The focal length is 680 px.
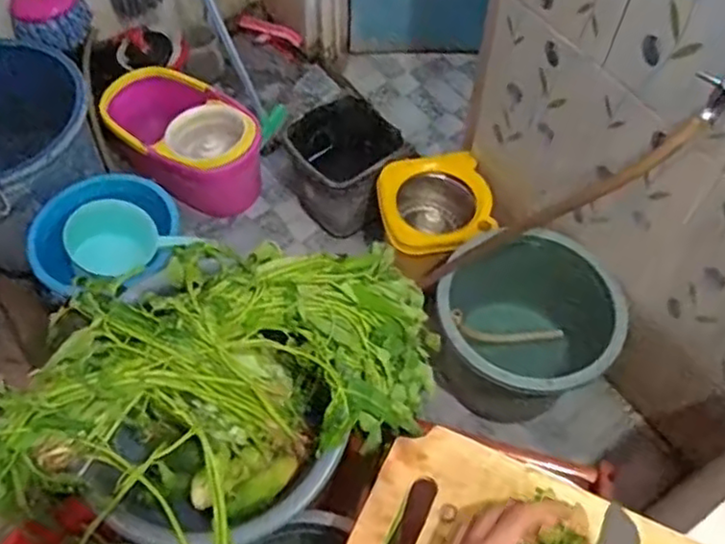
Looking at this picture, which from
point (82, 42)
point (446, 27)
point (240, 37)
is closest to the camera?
point (82, 42)

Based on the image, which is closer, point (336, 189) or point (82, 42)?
point (336, 189)

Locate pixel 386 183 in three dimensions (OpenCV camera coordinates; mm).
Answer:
(53, -200, 1532)

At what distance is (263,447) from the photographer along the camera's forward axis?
795 millimetres

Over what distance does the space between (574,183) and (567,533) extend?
0.806 m

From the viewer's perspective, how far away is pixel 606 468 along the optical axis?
0.814 meters

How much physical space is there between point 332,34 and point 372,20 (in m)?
0.123

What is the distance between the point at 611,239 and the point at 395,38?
108.3 cm

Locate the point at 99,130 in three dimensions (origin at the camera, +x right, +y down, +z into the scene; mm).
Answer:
(-645, -347, 1647)

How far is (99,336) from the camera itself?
699 mm

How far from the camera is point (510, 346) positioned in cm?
149.9

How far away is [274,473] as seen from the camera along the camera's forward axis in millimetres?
780

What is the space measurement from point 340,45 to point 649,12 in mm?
1221

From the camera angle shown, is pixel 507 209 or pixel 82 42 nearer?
pixel 507 209

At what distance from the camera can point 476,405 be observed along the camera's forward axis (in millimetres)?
1478

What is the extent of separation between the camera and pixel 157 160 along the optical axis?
169.1cm

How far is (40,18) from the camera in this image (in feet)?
5.539

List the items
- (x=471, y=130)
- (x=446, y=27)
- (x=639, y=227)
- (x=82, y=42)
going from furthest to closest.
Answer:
(x=446, y=27) > (x=82, y=42) > (x=471, y=130) > (x=639, y=227)

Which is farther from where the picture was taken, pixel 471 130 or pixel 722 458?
pixel 471 130

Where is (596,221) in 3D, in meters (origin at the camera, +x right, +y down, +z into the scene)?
(0.430, -0.093, 1.263)

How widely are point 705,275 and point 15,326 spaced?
140.0cm

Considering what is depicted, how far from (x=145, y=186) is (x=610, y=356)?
1.010 m

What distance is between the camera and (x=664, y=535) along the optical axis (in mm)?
598
